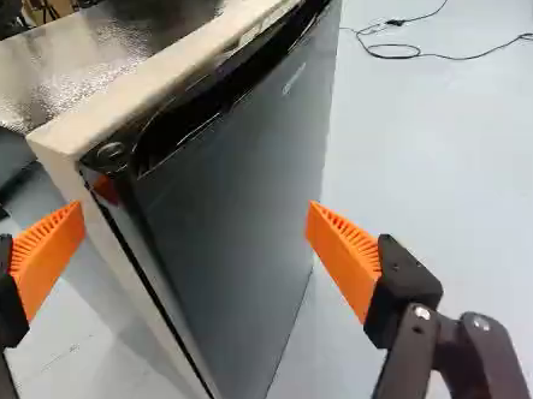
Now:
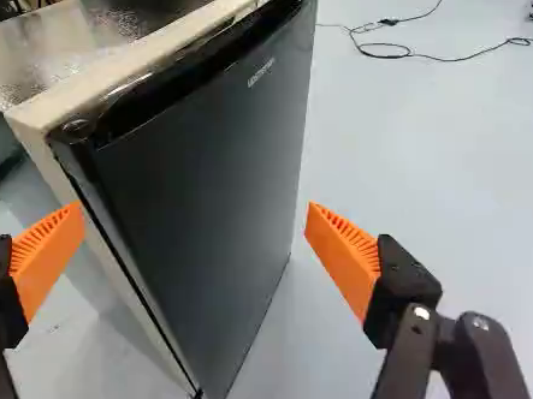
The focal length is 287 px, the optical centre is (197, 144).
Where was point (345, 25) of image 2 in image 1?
[352, 28]
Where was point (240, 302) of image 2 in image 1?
[269, 323]
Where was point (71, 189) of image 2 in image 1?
[100, 215]
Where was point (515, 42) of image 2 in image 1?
[527, 38]
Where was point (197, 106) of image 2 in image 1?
[236, 119]
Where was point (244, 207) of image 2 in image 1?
[275, 223]
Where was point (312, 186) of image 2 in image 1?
[330, 194]
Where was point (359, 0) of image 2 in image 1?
[363, 2]
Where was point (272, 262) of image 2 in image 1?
[296, 275]
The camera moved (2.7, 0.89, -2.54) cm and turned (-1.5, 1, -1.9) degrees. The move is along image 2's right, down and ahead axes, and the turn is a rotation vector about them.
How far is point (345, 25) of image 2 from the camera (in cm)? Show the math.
Match in image 1: (352, 28)
Lens distortion: small
Without the rotation = (352, 28) rotated by (1.5, -1, 1.9) degrees = (351, 25)
Shift in x = 351 - 345 = 6 px, too small to triangulate
Depth by eye ~ 241.5 cm
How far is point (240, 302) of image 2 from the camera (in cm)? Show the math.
Match in image 1: (269, 323)
Lens distortion: small
Without the rotation = (269, 323) rotated by (1.5, -1, 1.9) degrees = (257, 314)
Shift in x = 257 - 240 = 17 px
Pixels from centre = 257 - 197 = 60 px
Depth = (focal length * move right - pixels from centre * move ahead) / shift = (287 * 2.7 - 60 * (-2.54)) / 17 = (774.9 - (-152.4)) / 17 = 927.3 / 17 = 54.5 cm
